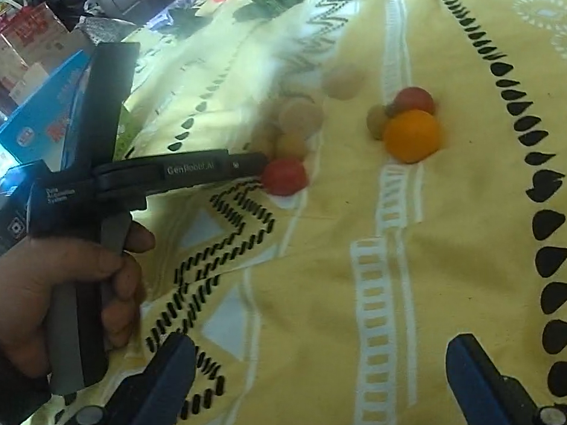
Which direction, right or left, in the image should the fruit at pixel (285, 175) be carried to place it onto the orange at pixel (412, 134)?
a. right
b. left
a.
Which side of the orange at pixel (412, 134) would I tap, right or left as seen in the image, to move it closer to the fruit at pixel (285, 175)?
a. right
b. left
a.
